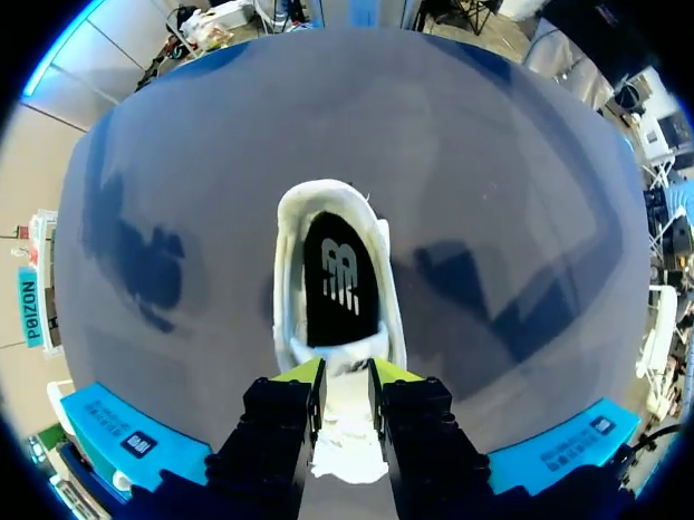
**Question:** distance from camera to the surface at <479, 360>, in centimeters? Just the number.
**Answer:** 21.5

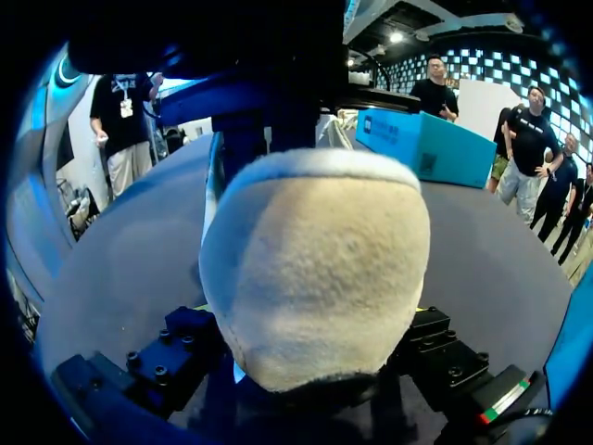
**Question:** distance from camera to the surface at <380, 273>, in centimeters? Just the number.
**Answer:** 4.8

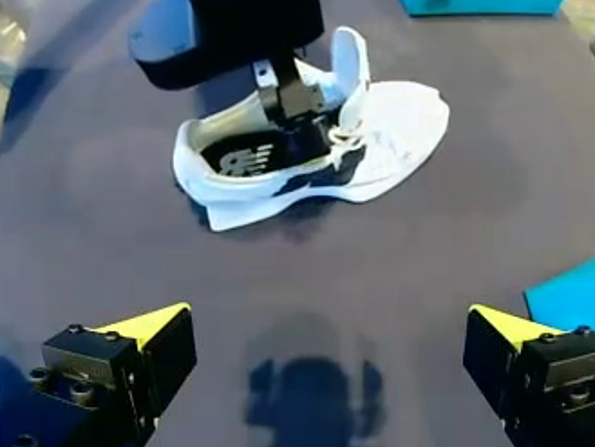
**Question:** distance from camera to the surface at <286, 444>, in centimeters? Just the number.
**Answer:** 33.2

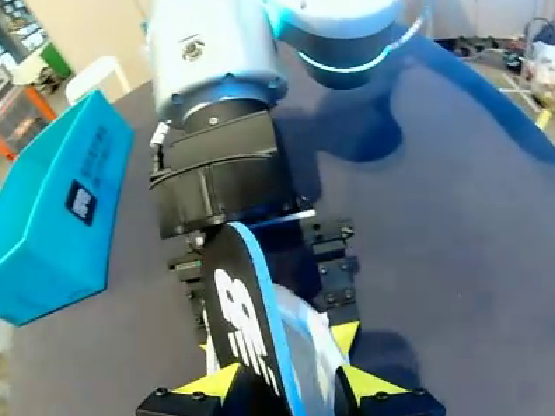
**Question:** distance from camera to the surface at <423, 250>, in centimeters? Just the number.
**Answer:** 24.8

